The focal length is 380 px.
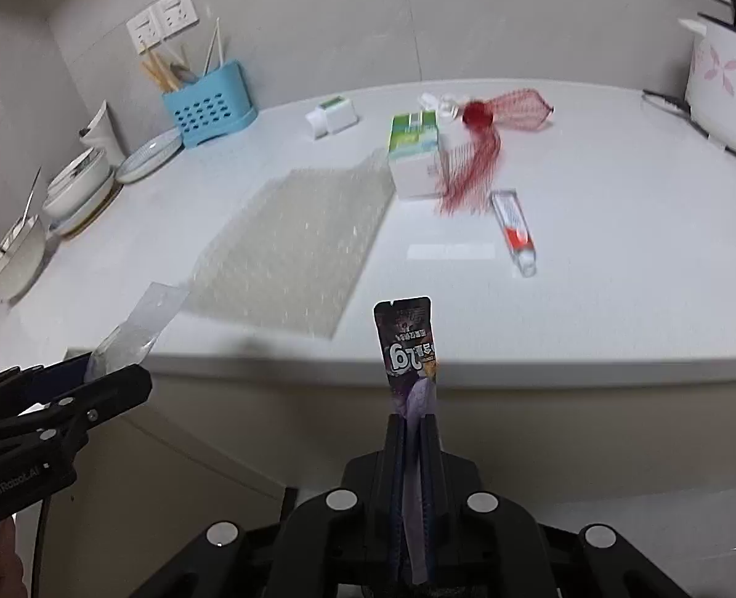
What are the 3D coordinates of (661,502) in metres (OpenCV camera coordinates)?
(0.797, 0.549, 0.696)

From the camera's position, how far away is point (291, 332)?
29.1 cm

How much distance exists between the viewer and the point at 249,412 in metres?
0.447

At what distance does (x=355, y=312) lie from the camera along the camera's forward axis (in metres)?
0.287

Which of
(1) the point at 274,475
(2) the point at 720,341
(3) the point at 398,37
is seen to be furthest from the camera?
(1) the point at 274,475

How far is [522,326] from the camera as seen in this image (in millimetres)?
245

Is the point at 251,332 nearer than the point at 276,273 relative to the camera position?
Yes

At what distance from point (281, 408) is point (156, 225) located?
1.072ft

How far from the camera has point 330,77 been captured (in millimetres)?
615

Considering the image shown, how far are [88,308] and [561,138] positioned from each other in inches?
25.50

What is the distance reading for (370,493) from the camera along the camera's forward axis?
0.271 ft

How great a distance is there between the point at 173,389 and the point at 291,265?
24.9 cm

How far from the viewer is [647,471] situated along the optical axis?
0.477 metres

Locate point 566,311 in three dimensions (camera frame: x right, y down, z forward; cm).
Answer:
(14.0, 0.7, 24.3)

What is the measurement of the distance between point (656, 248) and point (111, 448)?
718 millimetres

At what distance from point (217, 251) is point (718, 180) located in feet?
1.985

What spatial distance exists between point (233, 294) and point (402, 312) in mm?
253

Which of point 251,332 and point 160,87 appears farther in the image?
point 160,87

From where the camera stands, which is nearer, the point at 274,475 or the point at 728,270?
the point at 728,270

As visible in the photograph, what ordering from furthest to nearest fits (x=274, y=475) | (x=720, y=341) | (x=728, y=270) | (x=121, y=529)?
(x=274, y=475)
(x=121, y=529)
(x=728, y=270)
(x=720, y=341)

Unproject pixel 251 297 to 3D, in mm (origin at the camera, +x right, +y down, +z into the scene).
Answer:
(-104, -2, 328)

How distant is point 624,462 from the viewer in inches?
17.25

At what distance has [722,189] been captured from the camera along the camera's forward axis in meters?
0.289
